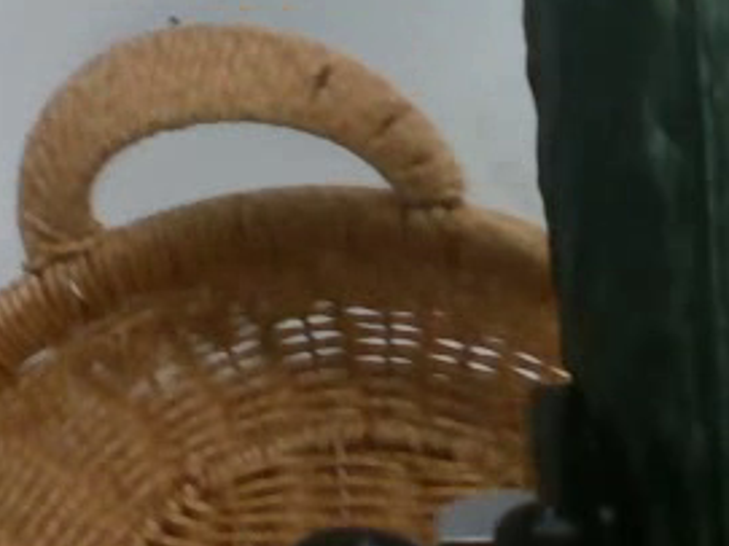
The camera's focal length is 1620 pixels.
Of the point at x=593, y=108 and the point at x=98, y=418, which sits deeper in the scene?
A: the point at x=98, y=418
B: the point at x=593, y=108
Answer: A
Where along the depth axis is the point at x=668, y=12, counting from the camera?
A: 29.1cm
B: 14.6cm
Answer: B
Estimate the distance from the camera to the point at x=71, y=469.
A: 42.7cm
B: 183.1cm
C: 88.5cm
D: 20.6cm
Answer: A
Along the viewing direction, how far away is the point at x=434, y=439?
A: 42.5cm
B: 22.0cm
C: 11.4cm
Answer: A
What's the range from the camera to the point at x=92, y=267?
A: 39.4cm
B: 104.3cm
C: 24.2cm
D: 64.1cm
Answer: A
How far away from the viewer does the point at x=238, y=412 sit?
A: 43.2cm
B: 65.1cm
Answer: A
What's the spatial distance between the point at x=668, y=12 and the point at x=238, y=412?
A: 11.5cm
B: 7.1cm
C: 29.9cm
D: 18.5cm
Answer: C
